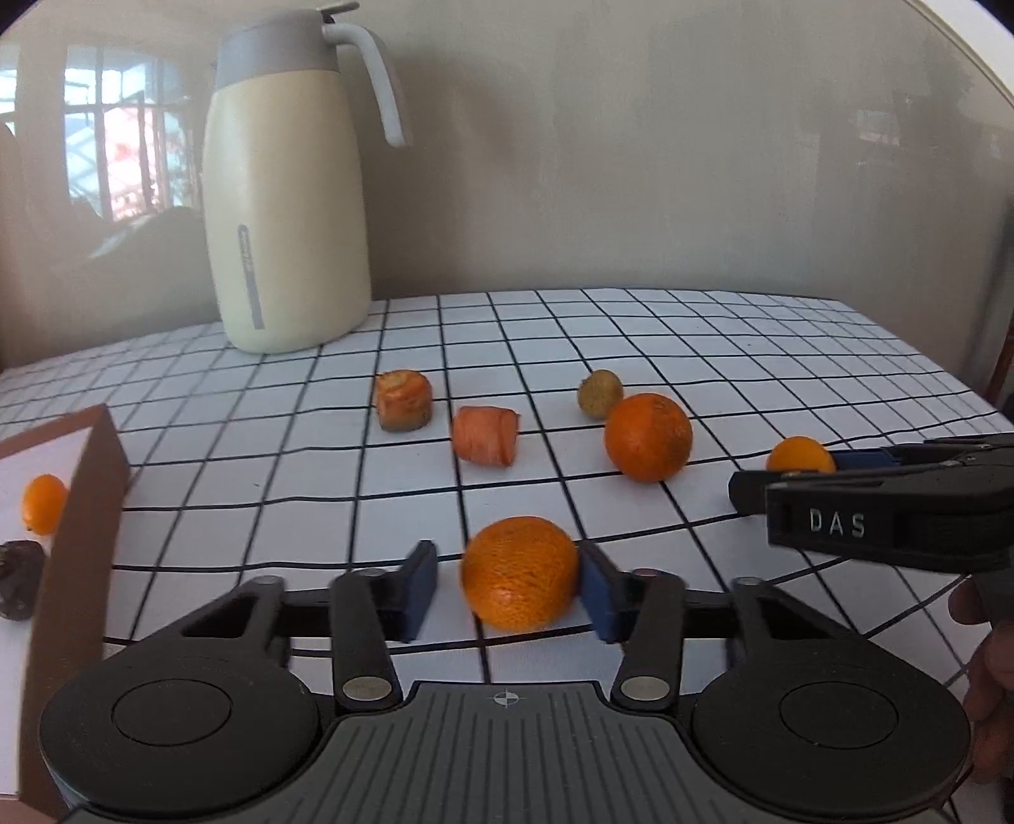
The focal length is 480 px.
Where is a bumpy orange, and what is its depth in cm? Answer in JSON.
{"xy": [519, 568], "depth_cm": 14.3}
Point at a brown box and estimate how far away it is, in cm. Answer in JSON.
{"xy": [103, 490], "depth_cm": 17.3}
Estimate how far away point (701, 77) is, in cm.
37.6
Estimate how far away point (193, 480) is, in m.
0.218
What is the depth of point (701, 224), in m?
0.476
